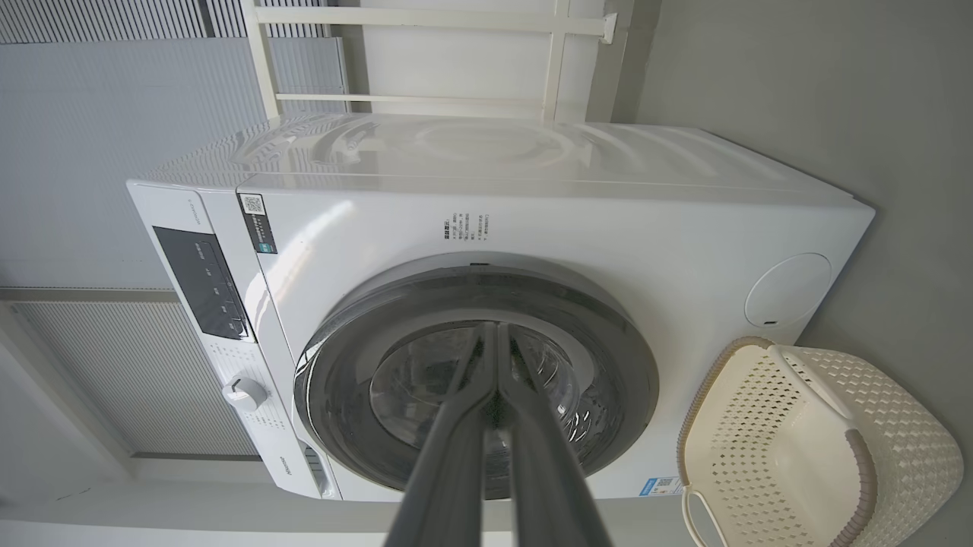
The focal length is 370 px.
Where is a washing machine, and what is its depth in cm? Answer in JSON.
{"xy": [362, 232], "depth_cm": 37.1}
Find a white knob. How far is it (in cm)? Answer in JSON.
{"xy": [245, 393], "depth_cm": 48.6}
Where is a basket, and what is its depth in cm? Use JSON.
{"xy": [822, 462], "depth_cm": 46.7}
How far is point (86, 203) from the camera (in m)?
1.014
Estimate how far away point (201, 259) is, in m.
0.388
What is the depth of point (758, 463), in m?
0.520
